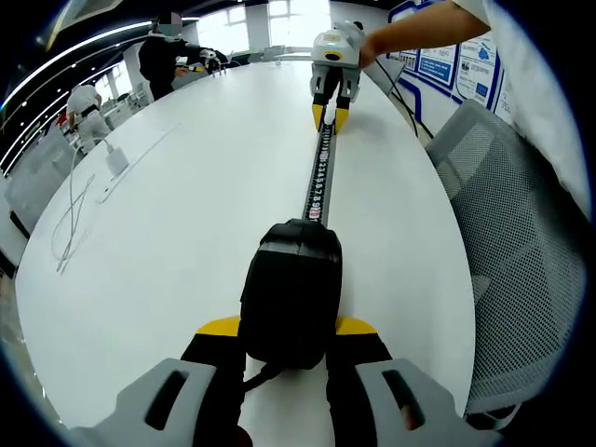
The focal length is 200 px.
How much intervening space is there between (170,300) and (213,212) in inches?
4.28

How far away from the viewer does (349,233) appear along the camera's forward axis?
7.53 inches

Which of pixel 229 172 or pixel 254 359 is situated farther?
pixel 229 172

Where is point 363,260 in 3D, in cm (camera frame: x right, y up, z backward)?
(6.6, -3.1, -17.3)

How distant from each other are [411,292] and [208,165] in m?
0.310

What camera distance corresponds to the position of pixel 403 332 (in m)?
0.128

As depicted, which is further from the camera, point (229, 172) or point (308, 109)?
point (308, 109)

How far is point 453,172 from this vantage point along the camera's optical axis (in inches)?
10.21

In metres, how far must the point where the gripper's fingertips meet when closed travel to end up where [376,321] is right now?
0.072

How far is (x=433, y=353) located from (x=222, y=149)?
0.391 meters

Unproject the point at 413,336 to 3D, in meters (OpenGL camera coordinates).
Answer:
(0.104, -0.093, -0.125)

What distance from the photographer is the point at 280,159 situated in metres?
0.271

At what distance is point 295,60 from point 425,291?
1.887m

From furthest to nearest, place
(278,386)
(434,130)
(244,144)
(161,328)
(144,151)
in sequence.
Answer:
(434,130)
(144,151)
(244,144)
(161,328)
(278,386)

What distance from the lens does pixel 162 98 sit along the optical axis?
79.7 centimetres

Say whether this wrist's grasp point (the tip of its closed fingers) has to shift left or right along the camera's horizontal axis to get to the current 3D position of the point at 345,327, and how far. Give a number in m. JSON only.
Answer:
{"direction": "right", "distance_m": 0.024}

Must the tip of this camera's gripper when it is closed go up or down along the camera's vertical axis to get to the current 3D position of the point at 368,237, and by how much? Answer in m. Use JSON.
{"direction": "up", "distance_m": 0.049}

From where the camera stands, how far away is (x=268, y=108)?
0.414 metres

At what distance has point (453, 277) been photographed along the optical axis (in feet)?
0.500

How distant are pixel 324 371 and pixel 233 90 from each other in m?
0.812

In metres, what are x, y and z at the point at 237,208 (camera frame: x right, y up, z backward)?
(-0.062, 0.022, -0.216)

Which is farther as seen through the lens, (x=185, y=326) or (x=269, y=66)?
(x=269, y=66)

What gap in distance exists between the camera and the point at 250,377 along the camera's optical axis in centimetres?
11.4

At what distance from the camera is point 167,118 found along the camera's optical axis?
1.552 feet

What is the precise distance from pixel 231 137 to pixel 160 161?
0.146 meters

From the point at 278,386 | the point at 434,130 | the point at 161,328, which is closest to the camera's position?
the point at 278,386

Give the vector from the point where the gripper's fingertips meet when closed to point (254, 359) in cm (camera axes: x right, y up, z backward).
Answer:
(-3.2, -4.2, -0.7)
